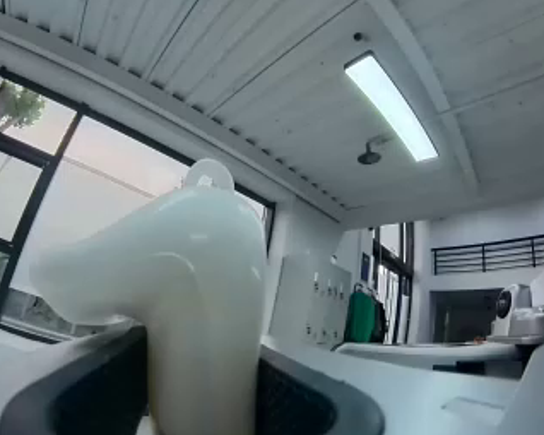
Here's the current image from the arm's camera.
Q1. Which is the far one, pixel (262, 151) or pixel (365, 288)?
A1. pixel (365, 288)

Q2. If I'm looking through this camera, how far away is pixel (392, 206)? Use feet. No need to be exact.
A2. 12

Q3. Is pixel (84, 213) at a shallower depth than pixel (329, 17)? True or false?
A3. False

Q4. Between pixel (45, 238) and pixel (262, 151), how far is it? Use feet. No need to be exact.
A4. 8

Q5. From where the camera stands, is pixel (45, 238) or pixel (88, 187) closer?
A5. pixel (45, 238)

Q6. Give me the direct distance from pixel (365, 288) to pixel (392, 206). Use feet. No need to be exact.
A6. 4

